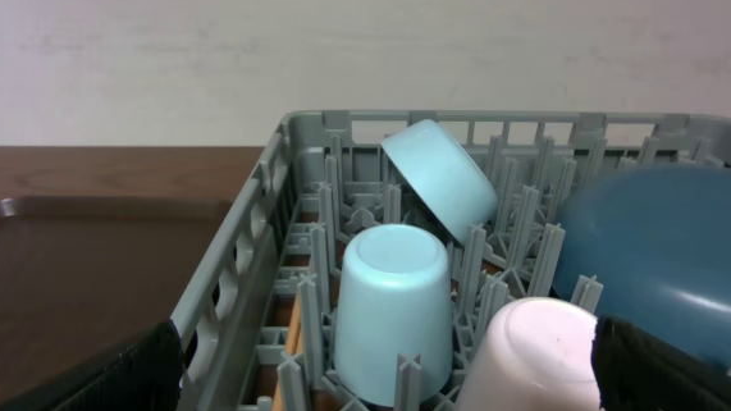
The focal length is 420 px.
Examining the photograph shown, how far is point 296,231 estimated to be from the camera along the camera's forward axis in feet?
1.34

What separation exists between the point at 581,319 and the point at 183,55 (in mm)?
562

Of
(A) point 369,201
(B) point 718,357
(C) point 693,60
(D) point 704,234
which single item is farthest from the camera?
(C) point 693,60

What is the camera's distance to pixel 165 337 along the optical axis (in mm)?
90

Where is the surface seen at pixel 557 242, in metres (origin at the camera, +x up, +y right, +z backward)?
(-0.025, 0.128, -0.272)

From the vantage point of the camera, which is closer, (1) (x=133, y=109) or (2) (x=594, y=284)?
(2) (x=594, y=284)

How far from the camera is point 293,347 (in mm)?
274

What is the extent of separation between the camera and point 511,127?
491 mm

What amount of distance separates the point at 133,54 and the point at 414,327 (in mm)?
545

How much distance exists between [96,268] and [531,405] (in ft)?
1.24

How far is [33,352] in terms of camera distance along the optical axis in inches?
11.85

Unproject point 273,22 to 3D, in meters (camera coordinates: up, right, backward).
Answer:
(0.234, -0.117, -0.532)

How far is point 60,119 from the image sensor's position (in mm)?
602

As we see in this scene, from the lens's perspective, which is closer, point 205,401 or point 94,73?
point 205,401

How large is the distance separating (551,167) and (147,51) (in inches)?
20.75

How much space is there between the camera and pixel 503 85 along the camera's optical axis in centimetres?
56.3

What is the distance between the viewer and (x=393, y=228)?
9.42 inches

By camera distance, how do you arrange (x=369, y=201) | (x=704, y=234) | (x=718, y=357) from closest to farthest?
1. (x=718, y=357)
2. (x=704, y=234)
3. (x=369, y=201)

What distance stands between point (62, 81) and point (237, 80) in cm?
24.0

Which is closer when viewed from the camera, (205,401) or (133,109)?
(205,401)

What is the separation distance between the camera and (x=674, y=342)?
8.64 inches

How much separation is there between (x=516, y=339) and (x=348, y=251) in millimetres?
95

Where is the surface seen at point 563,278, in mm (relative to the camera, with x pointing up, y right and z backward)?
(-50, 137, -281)
